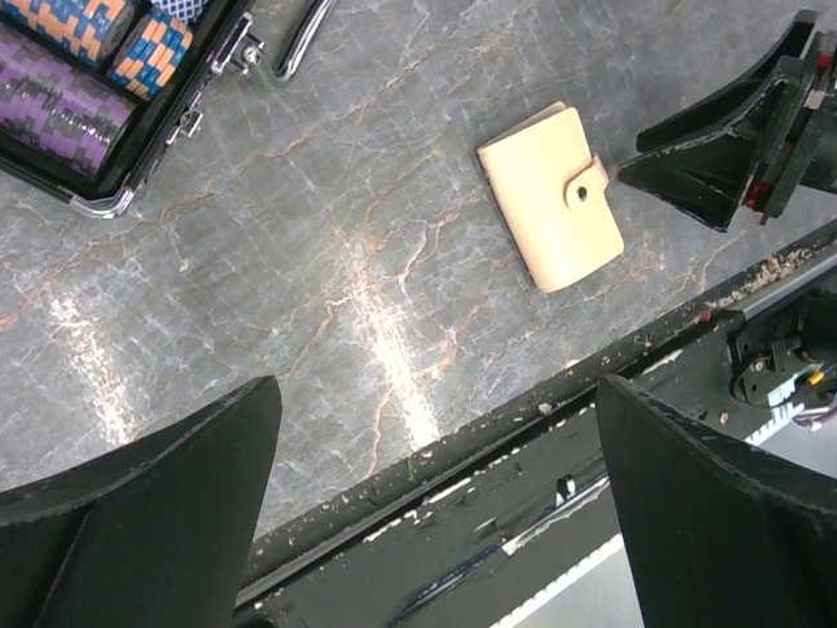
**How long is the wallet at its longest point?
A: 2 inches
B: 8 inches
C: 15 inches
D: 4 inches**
D

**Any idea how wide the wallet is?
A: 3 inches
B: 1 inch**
A

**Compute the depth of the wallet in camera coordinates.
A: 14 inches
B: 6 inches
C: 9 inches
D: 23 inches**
A

